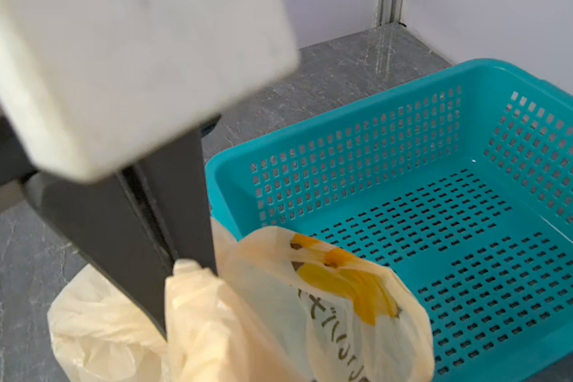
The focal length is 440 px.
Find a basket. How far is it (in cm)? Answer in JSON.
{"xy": [524, 196], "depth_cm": 46.5}
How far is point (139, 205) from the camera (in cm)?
12.0
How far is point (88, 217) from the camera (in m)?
0.109
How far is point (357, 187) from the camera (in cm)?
48.7
